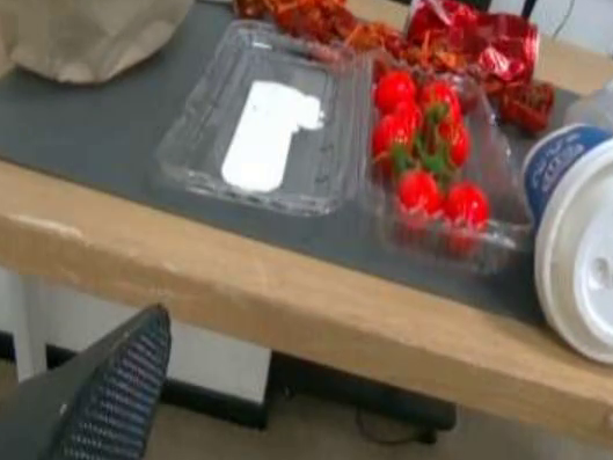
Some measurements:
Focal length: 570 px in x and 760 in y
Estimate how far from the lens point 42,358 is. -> 108.8 centimeters or so.
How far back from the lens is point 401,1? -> The depth is 72.2 centimeters.
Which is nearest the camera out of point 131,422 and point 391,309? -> Point 131,422 is closest.
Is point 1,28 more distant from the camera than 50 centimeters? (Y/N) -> N.
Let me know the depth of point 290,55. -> The depth is 44.0 centimeters.
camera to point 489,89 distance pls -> I'd estimate 49.2 centimeters.
